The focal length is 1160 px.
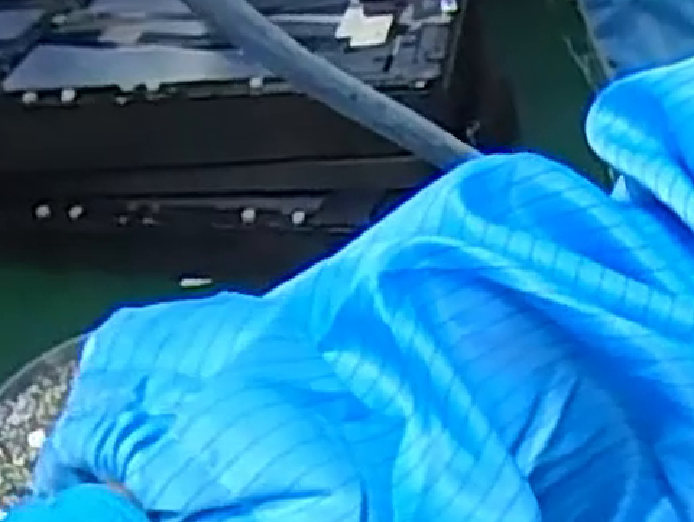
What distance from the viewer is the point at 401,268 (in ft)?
0.721

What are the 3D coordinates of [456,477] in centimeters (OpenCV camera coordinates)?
(2.0, 3.9, 20.5)

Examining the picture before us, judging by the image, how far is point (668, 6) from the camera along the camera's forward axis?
3.804 ft

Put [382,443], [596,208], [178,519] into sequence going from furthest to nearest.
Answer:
[596,208]
[382,443]
[178,519]

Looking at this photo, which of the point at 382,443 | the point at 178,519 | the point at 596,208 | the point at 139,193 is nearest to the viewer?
the point at 178,519

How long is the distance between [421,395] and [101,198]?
0.289 meters

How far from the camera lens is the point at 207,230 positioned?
452 millimetres

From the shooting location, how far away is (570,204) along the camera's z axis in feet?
0.781

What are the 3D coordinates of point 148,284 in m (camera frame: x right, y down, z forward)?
(-0.079, 0.010, 0.476)

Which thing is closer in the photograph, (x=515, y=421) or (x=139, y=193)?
(x=515, y=421)

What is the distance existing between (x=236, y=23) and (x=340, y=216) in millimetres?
203

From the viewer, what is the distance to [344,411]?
0.208m

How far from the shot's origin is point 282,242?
0.437 meters

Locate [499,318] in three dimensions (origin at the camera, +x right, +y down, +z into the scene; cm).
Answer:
(3.0, 1.1, 22.5)

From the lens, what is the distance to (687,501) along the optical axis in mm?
219

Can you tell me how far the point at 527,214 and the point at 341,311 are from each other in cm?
4.6

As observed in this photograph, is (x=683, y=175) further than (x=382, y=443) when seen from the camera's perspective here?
Yes

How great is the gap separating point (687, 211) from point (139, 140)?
0.855 feet

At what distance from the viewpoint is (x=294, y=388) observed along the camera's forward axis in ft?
0.662

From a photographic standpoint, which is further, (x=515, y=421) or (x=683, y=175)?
(x=683, y=175)

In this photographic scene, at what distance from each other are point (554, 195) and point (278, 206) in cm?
22.2

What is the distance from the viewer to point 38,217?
0.476 metres

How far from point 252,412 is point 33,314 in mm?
339
